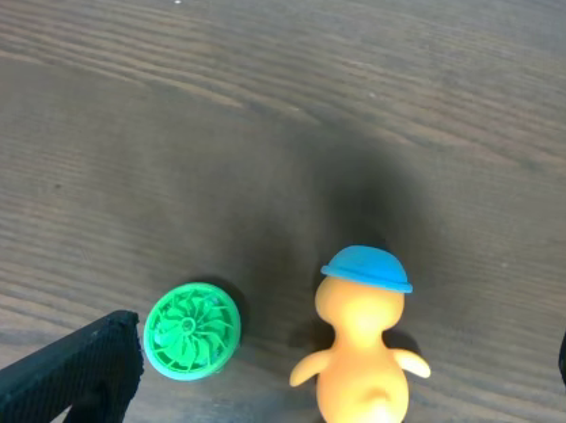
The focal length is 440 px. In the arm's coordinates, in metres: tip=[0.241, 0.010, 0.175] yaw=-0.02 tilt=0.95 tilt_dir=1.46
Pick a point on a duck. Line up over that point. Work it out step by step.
Duck: at (359, 368)
Going straight down, the gripper lands at: (301, 380)
Gap right in the picture ≈ 0.029 m
Gap up in the picture ≈ 0.006 m
Picture right, in the arm's axes = (cos(yaw), sin(yaw)) = (cos(-0.02), sin(-0.02)) = (1.000, -0.020)
Picture up, in the arm's axes = (-sin(yaw), cos(yaw)) = (0.020, 1.000)
Move = gap right * picture right + gap up * picture up = 0.029 * (1.000, -0.020) + 0.006 * (0.020, 1.000) = (0.029, 0.005) m
Target = tip + move = (0.241, 0.010) + (0.029, 0.005) = (0.270, 0.015) m
Length of the move = sqrt(0.029^2 + 0.005^2) = 0.029 m
Lined up before the move (within 0.02 m)? 0.029 >= 0.02, so no
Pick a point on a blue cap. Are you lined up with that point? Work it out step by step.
Blue cap: at (361, 265)
Going straight down, the gripper lands at: (301, 380)
Gap right in the picture ≈ 0.030 m
Gap up in the picture ≈ 0.060 m
Picture right, in the arm's axes = (cos(yaw), sin(yaw)) = (cos(-0.02), sin(-0.02)) = (1.000, -0.020)
Picture up, in the arm's axes = (-sin(yaw), cos(yaw)) = (0.020, 1.000)
Move = gap right * picture right + gap up * picture up = 0.030 * (1.000, -0.020) + 0.060 * (0.020, 1.000) = (0.031, 0.059) m
Target = tip + move = (0.241, 0.010) + (0.031, 0.059) = (0.272, 0.069) m
Length of the move = sqrt(0.031^2 + 0.059^2) = 0.067 m
Lined up (within 0.02 m)? 0.067 >= 0.02, so no
